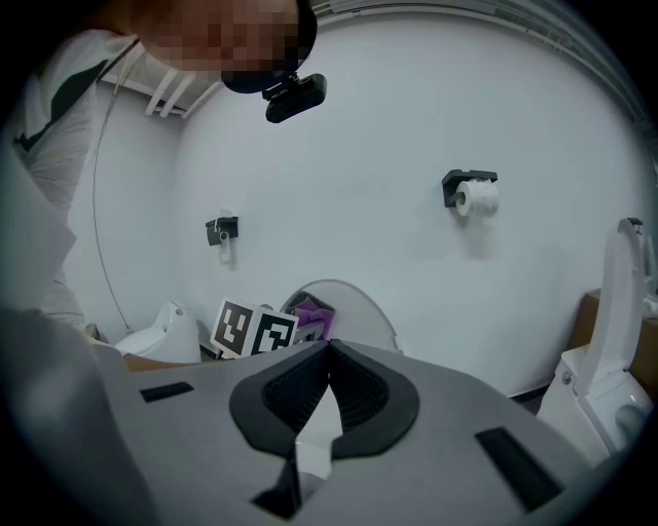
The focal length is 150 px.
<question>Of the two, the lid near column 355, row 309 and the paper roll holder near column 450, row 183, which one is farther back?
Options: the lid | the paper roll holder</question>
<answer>the paper roll holder</answer>
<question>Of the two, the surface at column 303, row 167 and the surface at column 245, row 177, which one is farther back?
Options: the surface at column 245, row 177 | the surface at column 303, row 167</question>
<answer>the surface at column 245, row 177</answer>
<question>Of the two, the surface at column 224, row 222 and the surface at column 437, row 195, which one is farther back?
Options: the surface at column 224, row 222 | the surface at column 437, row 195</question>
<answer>the surface at column 224, row 222</answer>
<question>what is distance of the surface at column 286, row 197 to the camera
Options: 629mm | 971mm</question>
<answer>629mm</answer>
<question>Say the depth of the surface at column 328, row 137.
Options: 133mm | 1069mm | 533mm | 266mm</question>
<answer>533mm</answer>
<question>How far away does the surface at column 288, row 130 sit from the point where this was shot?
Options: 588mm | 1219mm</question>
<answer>588mm</answer>
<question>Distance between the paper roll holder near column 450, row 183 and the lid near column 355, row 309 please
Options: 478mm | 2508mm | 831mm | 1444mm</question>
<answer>478mm</answer>
